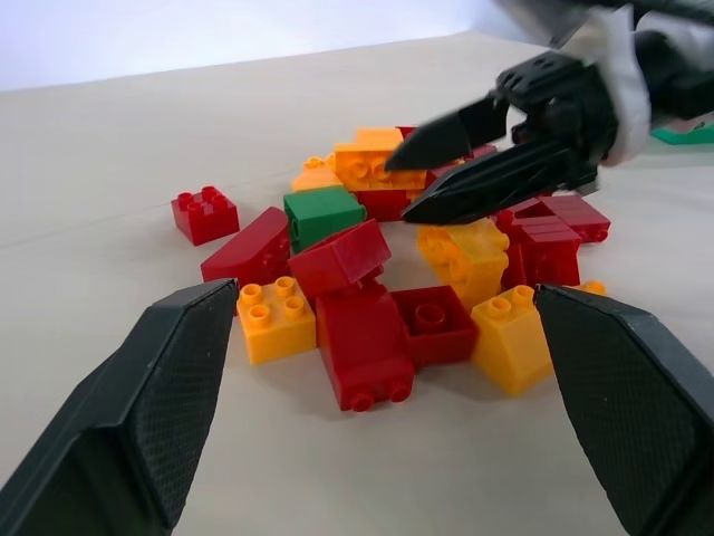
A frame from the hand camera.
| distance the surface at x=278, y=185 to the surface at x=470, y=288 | 7.3 inches |
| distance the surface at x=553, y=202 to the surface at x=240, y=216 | 7.9 inches |
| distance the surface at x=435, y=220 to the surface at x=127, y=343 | 6.6 inches |
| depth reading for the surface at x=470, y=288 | 7.9 inches |
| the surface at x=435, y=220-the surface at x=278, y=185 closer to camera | the surface at x=435, y=220 |
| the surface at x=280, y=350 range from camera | 7.5 inches |
